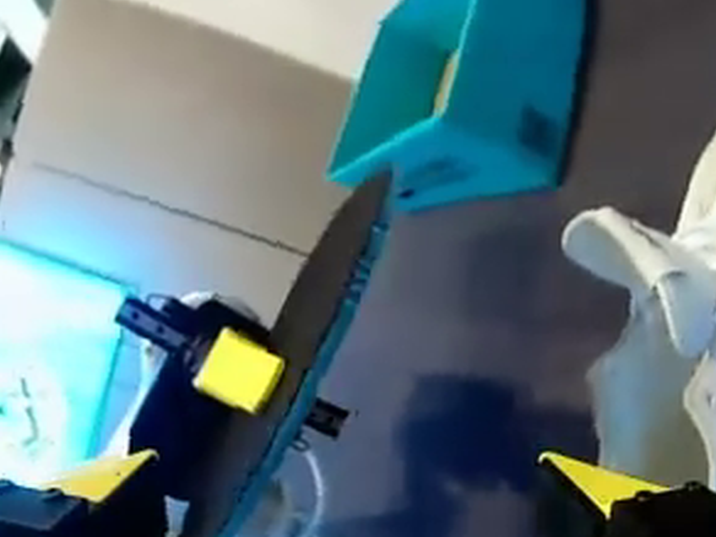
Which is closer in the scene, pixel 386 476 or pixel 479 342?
pixel 479 342

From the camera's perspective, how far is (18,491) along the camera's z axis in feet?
0.242

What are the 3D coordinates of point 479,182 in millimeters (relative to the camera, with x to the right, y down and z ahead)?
(134, -95, 555)

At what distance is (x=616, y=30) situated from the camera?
1.456ft

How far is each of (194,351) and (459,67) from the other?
33.9 centimetres

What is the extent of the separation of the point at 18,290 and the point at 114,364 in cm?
42.6

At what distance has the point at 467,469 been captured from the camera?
1.520 ft

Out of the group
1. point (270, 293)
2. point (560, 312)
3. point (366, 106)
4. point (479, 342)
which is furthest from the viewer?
point (270, 293)

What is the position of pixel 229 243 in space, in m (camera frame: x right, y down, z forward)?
(-0.501, -0.096, 1.974)

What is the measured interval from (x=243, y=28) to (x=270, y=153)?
0.475 meters

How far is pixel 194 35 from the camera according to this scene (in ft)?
5.134

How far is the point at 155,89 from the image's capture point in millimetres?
1647

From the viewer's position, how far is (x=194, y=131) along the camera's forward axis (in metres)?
1.753

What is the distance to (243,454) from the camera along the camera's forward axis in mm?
167

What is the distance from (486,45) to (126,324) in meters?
0.396

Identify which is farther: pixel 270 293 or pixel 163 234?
pixel 270 293

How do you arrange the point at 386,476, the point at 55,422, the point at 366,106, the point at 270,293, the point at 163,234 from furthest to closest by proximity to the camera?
1. the point at 270,293
2. the point at 163,234
3. the point at 55,422
4. the point at 366,106
5. the point at 386,476

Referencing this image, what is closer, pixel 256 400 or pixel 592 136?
pixel 256 400

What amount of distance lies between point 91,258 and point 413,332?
160.2 centimetres

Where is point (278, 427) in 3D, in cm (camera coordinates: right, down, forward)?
(-2.4, 4.8, 15.0)

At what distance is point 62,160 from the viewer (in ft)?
5.606

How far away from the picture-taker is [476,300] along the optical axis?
1.816ft

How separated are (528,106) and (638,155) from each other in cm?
12.4
